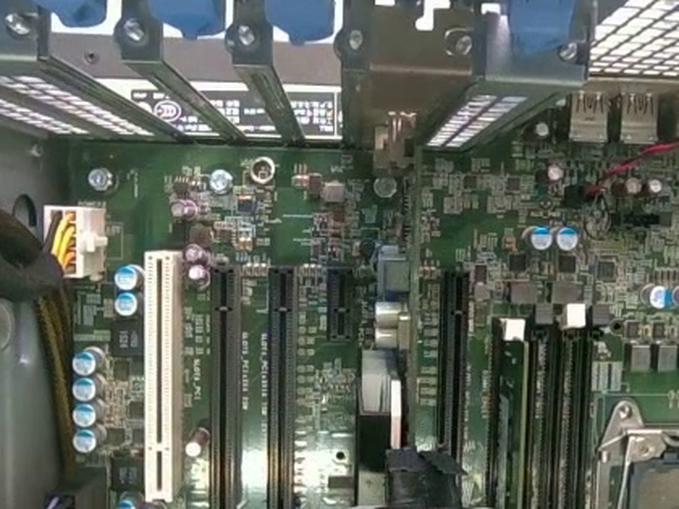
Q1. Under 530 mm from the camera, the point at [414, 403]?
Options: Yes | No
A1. Yes

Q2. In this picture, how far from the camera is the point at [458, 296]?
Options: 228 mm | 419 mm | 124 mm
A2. 228 mm

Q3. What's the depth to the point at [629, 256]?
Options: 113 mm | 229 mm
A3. 229 mm

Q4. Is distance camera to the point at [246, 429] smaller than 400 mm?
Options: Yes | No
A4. Yes

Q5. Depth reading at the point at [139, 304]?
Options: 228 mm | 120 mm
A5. 228 mm

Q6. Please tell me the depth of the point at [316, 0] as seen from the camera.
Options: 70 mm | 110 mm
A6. 110 mm

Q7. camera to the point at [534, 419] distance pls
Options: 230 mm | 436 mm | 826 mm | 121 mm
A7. 230 mm

